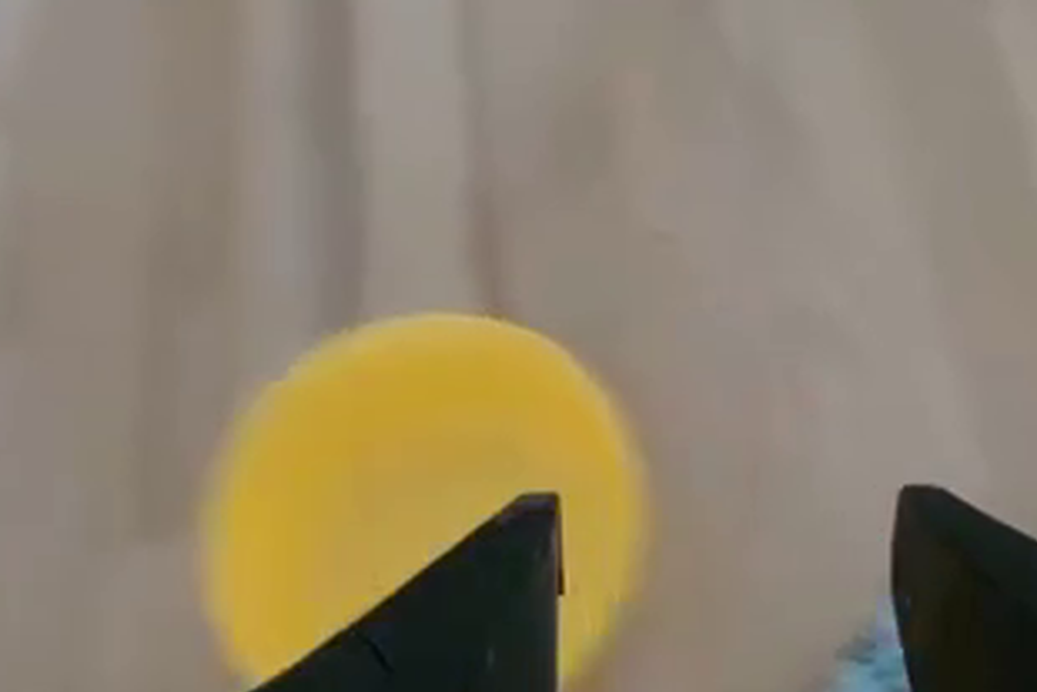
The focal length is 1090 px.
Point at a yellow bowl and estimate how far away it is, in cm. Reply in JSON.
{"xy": [433, 419], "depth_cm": 32.8}
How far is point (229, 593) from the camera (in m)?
0.287
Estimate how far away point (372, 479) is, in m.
0.328
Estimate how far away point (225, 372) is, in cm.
36.5
